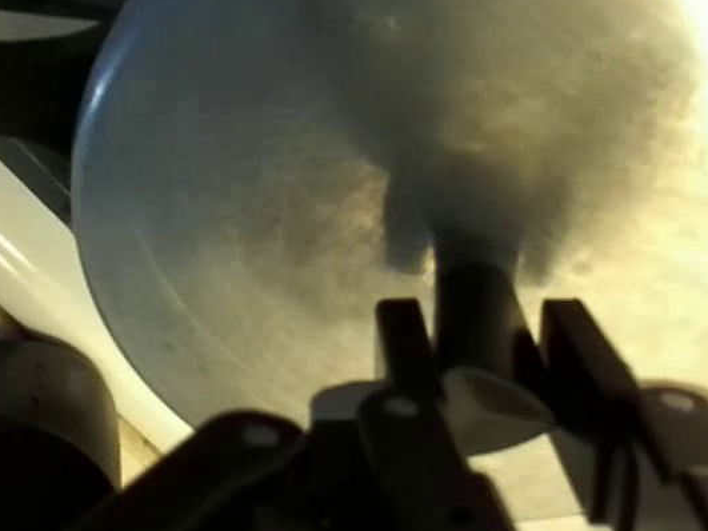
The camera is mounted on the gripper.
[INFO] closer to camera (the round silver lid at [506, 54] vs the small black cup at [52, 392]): the round silver lid
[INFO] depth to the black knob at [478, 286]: 16.8 centimetres
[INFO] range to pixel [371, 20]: 14.8 centimetres
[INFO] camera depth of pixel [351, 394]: 15.0 centimetres
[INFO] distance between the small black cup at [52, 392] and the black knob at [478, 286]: 20.2 centimetres
